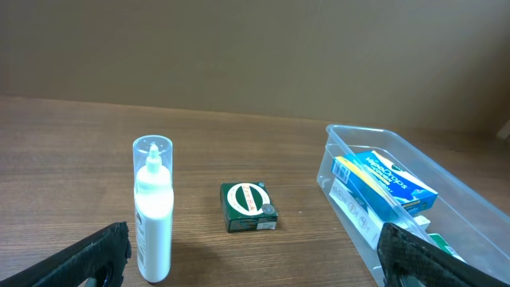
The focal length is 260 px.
Nearer to camera: the bottle, or the small green box? The bottle
I need the width of the small green box. No need to be exact. 62 mm
Give me the depth of the container at pixel [472, 224]. No need to be exact. 303 mm
